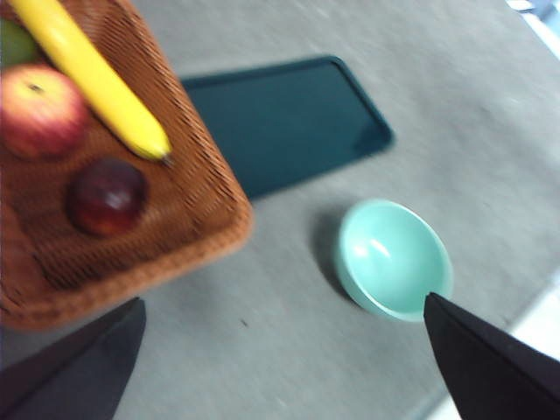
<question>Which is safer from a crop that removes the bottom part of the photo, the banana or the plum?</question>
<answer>The banana</answer>
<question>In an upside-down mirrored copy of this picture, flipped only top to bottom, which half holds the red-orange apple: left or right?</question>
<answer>Left</answer>
